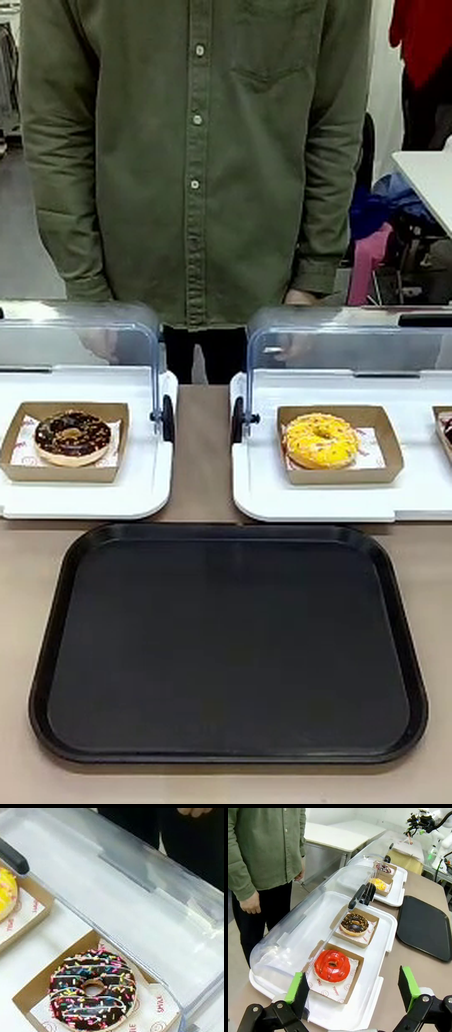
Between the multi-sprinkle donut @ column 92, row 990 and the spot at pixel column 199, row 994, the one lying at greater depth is the multi-sprinkle donut @ column 92, row 990.
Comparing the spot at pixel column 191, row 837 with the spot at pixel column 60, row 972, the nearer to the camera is the spot at pixel column 60, row 972.
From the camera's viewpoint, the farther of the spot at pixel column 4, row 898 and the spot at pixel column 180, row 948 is the spot at pixel column 4, row 898.
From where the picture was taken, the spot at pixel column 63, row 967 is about 43.9 centimetres away.
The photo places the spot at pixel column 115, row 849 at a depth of 37.2 centimetres.
